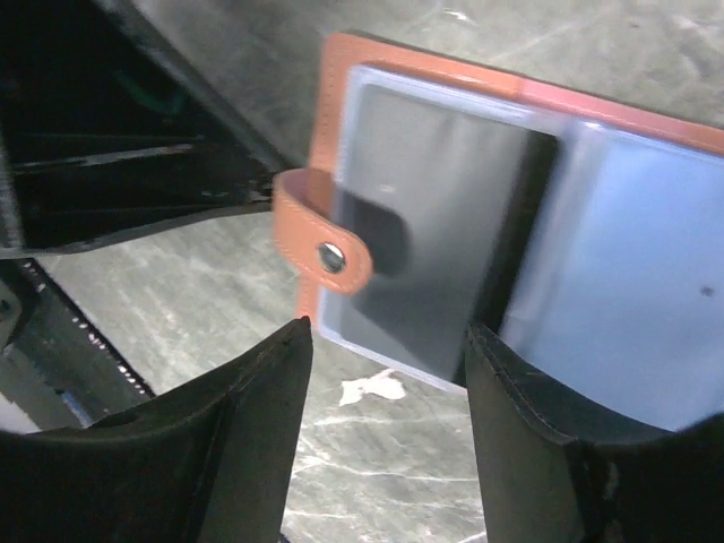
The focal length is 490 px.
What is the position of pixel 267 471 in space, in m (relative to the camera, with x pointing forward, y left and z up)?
(0.101, 0.019, -0.040)

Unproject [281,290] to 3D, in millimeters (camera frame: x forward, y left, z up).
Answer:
(199, 32, -7)

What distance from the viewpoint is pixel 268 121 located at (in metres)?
0.17

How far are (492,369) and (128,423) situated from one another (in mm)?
66

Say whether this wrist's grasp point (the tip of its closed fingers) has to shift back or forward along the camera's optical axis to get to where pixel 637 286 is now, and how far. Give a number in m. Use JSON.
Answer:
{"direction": "back", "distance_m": 0.026}

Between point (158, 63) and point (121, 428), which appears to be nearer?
point (121, 428)

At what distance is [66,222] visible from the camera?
0.13m

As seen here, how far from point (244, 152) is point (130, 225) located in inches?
1.48

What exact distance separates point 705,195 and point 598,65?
0.136ft

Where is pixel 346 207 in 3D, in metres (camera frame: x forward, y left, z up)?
(0.157, 0.004, 0.020)

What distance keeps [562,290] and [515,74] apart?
6.1 cm

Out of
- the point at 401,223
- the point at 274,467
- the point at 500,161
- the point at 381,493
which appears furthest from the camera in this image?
the point at 381,493

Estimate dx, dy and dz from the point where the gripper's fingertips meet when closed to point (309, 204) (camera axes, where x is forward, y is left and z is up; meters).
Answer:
(0.005, 0.024, 0.039)

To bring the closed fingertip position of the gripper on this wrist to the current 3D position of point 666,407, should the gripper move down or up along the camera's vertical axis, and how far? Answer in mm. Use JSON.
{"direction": "down", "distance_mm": 21}

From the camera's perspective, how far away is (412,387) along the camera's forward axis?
0.19m

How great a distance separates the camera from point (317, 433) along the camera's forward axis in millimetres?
224

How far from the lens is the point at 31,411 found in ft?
1.10

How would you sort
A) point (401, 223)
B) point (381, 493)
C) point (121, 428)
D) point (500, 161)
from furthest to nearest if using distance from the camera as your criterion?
point (381, 493)
point (401, 223)
point (500, 161)
point (121, 428)

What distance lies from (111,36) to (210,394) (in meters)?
0.09

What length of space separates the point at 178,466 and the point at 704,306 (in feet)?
0.41

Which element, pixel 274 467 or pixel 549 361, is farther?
pixel 549 361

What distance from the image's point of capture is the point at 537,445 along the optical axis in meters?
0.06

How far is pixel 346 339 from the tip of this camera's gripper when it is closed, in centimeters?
3.7

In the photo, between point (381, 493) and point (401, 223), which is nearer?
point (401, 223)

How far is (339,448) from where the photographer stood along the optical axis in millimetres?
220

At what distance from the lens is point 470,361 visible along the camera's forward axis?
0.12 metres

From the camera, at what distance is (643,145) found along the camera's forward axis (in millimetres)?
111
